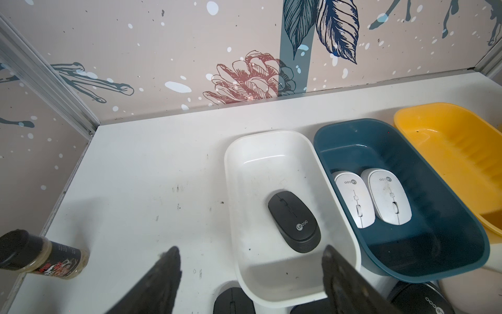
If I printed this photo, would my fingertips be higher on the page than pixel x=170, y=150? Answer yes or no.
no
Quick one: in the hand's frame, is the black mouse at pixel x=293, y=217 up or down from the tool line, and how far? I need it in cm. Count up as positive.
-12.6
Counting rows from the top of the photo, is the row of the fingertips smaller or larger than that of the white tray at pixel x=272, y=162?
larger
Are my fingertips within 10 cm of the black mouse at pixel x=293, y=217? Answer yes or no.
no
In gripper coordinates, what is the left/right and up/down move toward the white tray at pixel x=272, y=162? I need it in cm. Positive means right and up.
+5.0, -9.9
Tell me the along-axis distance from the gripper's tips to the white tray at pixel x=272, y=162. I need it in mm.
267
